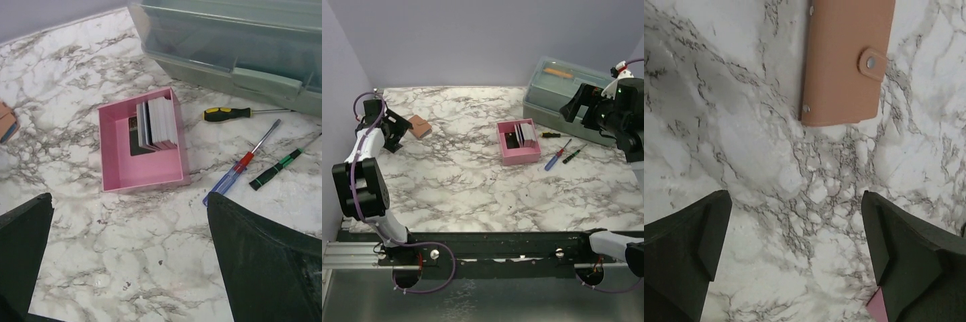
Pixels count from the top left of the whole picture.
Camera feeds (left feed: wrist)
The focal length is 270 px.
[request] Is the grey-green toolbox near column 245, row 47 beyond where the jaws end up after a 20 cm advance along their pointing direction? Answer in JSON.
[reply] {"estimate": true}
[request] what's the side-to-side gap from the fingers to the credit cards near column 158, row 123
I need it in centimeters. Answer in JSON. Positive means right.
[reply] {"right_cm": 4.2}
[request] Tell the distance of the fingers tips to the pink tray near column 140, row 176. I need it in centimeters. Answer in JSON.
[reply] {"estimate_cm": 38.7}
